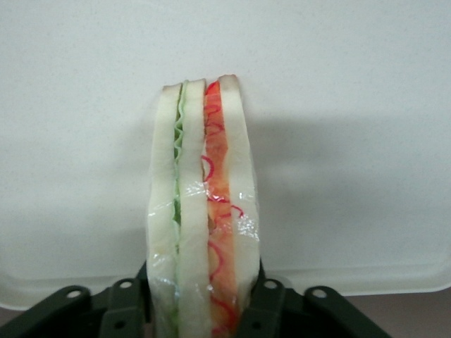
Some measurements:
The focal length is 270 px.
From the wrist camera view, is the tray near column 352, row 106 on the gripper's left side? Reply YES or NO.

NO

How far would the fingers have to move in a straight line to touch the sandwich near column 204, row 212? No need to be exact.

6 cm

